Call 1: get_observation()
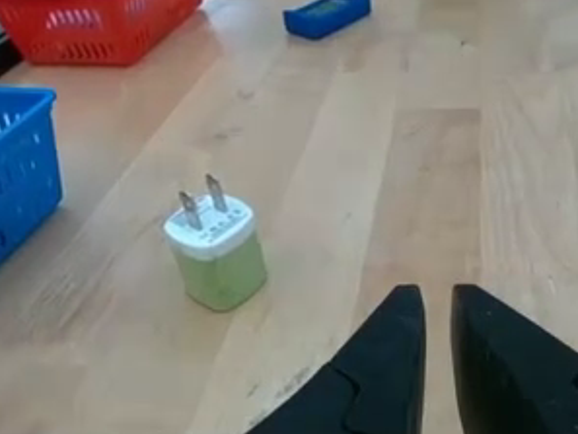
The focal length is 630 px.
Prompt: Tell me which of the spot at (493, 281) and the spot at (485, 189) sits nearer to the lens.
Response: spot at (493, 281)

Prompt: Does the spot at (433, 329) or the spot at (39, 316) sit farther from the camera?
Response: spot at (39, 316)

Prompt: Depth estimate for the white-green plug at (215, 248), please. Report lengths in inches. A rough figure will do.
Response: 9

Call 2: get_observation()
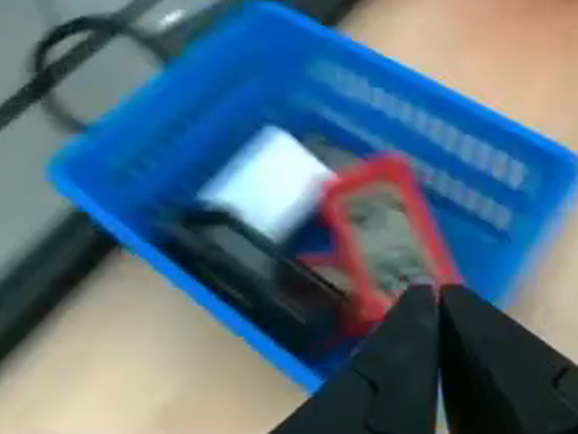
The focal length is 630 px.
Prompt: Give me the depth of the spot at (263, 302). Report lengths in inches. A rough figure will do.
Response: 8

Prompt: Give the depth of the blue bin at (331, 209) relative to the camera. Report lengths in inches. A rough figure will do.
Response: 9

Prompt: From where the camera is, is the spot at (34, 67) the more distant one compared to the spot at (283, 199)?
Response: Yes

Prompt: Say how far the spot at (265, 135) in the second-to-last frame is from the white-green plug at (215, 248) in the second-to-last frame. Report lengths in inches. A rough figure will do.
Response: 5

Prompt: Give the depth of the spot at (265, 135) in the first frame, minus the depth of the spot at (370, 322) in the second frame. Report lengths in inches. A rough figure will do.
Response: 6

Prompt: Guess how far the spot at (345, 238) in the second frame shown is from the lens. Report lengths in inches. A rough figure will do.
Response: 9

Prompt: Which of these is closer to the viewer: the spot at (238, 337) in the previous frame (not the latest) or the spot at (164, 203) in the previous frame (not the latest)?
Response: spot at (238, 337) in the previous frame (not the latest)

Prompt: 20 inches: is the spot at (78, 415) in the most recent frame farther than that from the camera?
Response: No

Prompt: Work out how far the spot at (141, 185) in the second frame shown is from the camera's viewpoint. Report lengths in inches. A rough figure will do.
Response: 10

